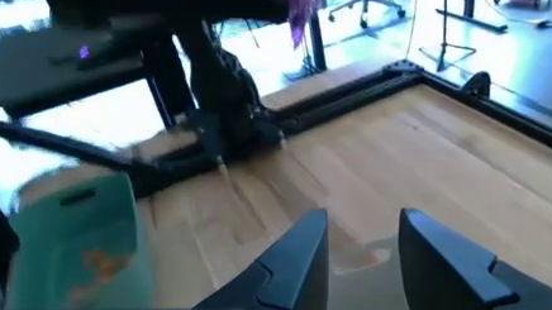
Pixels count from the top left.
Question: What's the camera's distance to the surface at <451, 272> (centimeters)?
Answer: 6.8 cm

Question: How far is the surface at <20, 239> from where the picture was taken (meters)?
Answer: 0.552 m

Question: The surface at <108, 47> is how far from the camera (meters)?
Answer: 1.046 m

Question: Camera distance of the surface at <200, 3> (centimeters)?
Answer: 14.2 cm

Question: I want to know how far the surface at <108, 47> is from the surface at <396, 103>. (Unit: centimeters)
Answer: 71.1 cm

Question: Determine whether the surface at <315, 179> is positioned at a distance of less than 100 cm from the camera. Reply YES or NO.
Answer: YES

